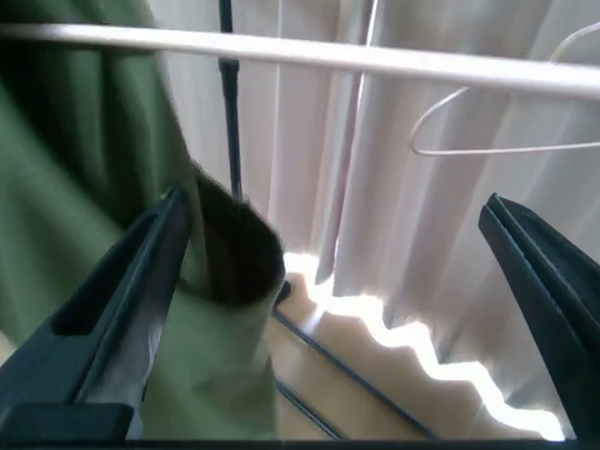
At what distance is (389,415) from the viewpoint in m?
0.950

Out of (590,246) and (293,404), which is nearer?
(590,246)

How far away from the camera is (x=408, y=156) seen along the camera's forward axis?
73.8cm

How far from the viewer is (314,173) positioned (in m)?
0.936

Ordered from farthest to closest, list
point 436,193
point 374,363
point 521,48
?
point 374,363
point 436,193
point 521,48

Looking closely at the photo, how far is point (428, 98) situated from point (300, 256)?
2.109ft

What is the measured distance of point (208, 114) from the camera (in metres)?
0.978

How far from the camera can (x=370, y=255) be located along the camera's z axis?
97.5 cm

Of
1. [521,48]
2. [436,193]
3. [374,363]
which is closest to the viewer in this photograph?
[521,48]

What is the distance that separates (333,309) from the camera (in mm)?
1142

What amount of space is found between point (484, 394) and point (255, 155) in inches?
30.75

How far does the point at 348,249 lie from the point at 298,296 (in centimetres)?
25.1

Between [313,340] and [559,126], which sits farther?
[313,340]

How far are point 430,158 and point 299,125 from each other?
0.290 m

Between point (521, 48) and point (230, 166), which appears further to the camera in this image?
point (230, 166)

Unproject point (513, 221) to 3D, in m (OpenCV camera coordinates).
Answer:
(0.074, -0.001, 0.140)

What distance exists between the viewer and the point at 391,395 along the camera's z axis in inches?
38.28

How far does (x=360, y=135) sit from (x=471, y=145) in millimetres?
202

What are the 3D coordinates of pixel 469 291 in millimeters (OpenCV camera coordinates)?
(351, 138, 838)

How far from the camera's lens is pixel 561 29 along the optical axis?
1.618ft

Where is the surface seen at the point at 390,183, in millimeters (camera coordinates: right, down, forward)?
(179, -82, 800)

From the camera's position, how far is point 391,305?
100.6cm

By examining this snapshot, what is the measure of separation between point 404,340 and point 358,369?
0.470ft
